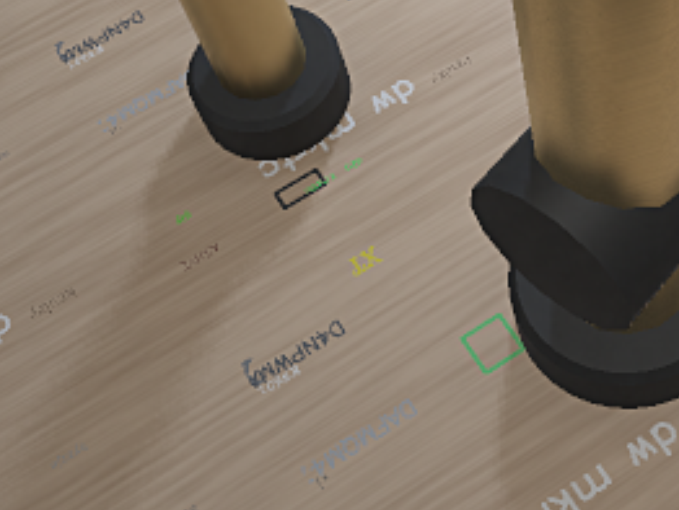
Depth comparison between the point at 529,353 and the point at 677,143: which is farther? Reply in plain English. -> I think the point at 529,353.
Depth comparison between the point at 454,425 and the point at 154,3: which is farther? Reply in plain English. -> I think the point at 154,3.
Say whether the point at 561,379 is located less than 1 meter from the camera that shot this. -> Yes.
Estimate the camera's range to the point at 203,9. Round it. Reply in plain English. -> The depth is 0.64 meters.
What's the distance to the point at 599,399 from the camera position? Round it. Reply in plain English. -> Close to 0.62 meters.
